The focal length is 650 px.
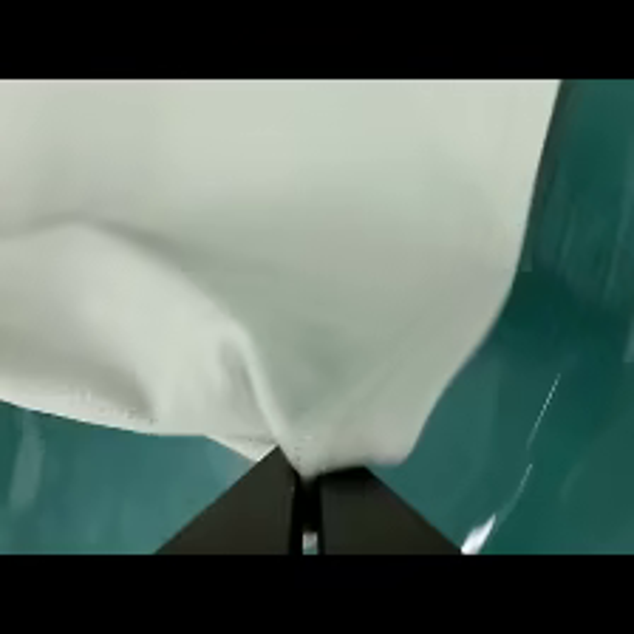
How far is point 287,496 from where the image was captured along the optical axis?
0.130m

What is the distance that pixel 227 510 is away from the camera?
0.396ft

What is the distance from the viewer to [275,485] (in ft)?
0.438

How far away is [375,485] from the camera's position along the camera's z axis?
0.132 metres

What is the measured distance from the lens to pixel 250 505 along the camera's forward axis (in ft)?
0.405
